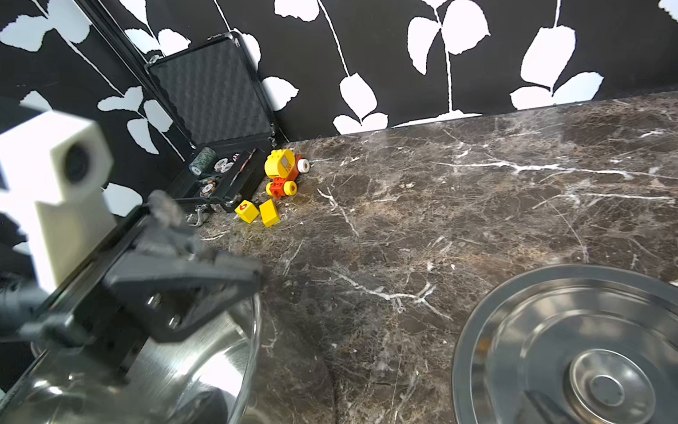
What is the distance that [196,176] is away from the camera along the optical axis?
0.77 m

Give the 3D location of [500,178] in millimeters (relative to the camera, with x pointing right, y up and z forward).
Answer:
(248, 47, 437)

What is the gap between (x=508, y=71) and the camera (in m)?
0.51

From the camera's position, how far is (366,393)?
312 mm

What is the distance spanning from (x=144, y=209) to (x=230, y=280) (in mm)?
88

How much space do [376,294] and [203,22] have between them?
610 mm

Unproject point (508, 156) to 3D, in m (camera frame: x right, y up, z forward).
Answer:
(0.272, 0.081, 0.457)

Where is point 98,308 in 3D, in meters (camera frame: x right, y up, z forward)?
(-0.114, -0.044, 0.152)

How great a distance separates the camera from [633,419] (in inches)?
7.83

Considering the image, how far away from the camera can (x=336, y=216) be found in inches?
20.30

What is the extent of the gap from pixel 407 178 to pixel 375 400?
0.33 meters

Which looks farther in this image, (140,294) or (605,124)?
(605,124)

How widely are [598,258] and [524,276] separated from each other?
8.1 cm

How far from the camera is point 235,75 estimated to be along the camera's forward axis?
67.9 centimetres

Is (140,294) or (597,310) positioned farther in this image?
(597,310)

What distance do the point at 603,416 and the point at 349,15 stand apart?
0.61 m

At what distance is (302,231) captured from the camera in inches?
20.59

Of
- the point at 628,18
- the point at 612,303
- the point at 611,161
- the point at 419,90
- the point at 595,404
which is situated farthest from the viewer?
the point at 419,90

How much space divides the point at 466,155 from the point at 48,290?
20.06 inches

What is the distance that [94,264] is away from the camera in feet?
0.55

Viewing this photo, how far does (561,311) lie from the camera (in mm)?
283

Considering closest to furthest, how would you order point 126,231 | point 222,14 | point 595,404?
1. point 126,231
2. point 595,404
3. point 222,14

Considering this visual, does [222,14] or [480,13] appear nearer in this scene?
[480,13]
